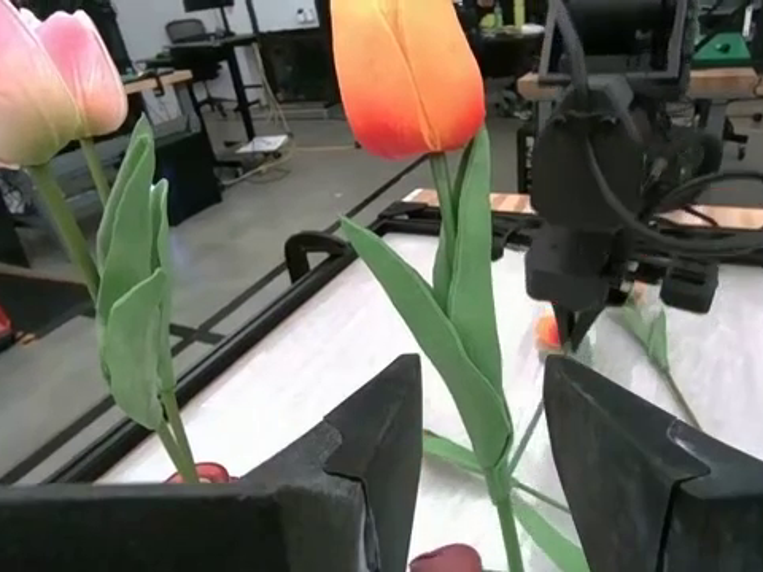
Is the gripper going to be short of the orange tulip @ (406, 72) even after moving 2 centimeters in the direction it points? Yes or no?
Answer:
yes
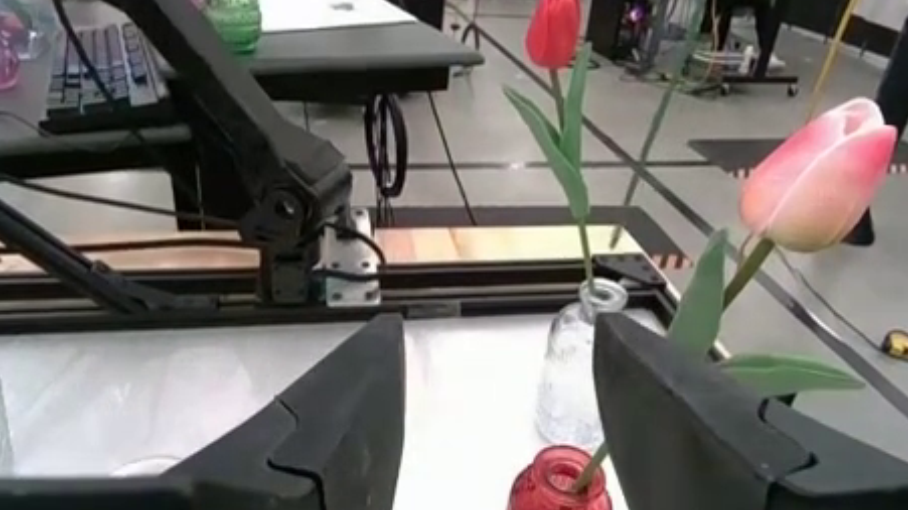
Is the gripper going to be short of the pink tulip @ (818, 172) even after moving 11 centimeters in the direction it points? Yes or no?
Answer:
no
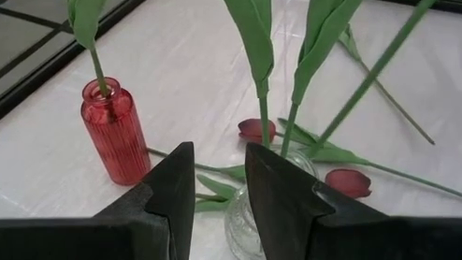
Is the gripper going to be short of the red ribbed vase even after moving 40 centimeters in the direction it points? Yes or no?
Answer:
no
